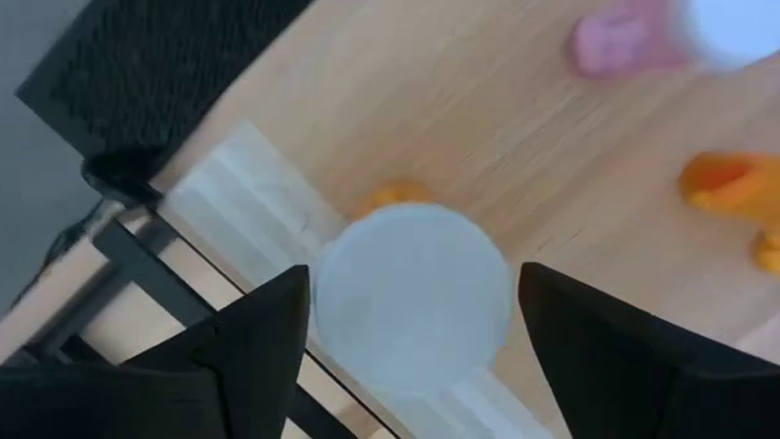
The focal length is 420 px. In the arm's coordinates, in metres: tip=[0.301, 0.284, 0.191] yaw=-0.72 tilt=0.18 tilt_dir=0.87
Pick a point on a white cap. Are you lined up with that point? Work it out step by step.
White cap: at (413, 284)
Going straight down, the gripper lands at: (414, 283)
Gap right in the image ≈ -0.003 m
Gap up in the image ≈ 0.008 m
Image right, in the arm's axes = (cos(yaw), sin(yaw)) = (cos(-0.72), sin(-0.72)) = (0.752, -0.659)
Image up, in the arm's axes = (-sin(yaw), cos(yaw)) = (0.659, 0.752)
Move = gap right × image right + gap up × image up = -0.003 × (0.752, -0.659) + 0.008 × (0.659, 0.752) = (0.003, 0.008) m
Target = tip + move = (0.301, 0.284) + (0.003, 0.008) = (0.304, 0.292) m
Length of the move = √(0.003² + 0.008²) = 0.009 m
Lined up (within 0.02 m)? 0.009 < 0.02, so yes
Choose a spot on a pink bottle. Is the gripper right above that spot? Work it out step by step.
Pink bottle: at (700, 18)
Going straight down, the gripper lands at: (414, 283)
Gap right in the image ≈ 0.056 m
Gap up in the image ≈ 0.061 m
Image right, in the arm's axes = (cos(yaw), sin(yaw)) = (cos(-0.72), sin(-0.72)) = (0.752, -0.659)
Image up, in the arm's axes = (-sin(yaw), cos(yaw)) = (0.659, 0.752)
Move = gap right × image right + gap up × image up = 0.056 × (0.752, -0.659) + 0.061 × (0.659, 0.752) = (0.082, 0.009) m
Target = tip + move = (0.301, 0.284) + (0.082, 0.009) = (0.383, 0.293) m
Length of the move = √(0.082² + 0.009²) = 0.082 m
Lined up (within 0.02 m)? 0.082 ≥ 0.02, so no
